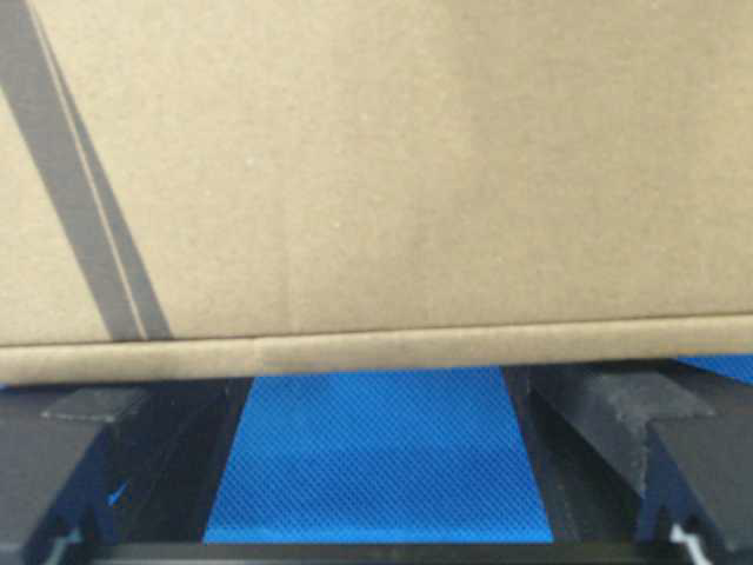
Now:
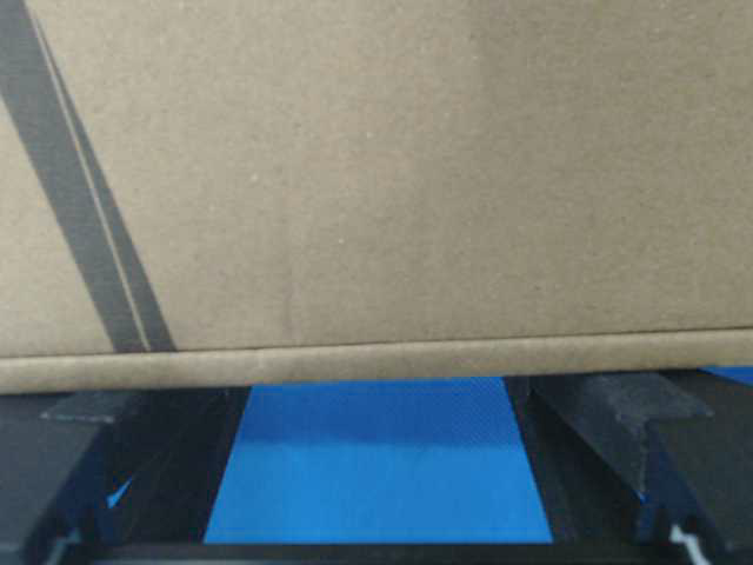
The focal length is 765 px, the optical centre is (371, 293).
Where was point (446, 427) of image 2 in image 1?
[447, 495]
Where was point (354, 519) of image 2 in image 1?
out of view
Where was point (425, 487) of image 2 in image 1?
out of view
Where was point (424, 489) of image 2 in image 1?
out of view
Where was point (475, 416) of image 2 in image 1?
[485, 480]
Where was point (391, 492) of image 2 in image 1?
out of view
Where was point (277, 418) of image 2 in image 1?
[228, 482]
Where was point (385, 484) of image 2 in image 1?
out of view
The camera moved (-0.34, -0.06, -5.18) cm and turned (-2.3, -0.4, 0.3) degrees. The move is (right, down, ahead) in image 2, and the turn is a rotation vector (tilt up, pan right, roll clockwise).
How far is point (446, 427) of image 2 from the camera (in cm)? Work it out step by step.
In image 1: (447, 495)
Lens distortion: small
With the camera's turn undone = (447, 495) rotated by (2.3, 0.4, -0.3) degrees = (453, 462)
Parallax in y = 462 - 427 = 35 px
Pixels from centre = 462 - 293 = 169 px
Depth = (focal length × move down - pixels from centre × move ahead) / parallax = (765 × (-0.06) - 169 × (-5.18)) / 35 = (-45.9 - (-875.42)) / 35 = 829.52 / 35 = 23.7 cm
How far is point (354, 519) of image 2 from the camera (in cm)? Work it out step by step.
In image 1: out of view, so can't triangulate
Depth ≈ 24.3 cm
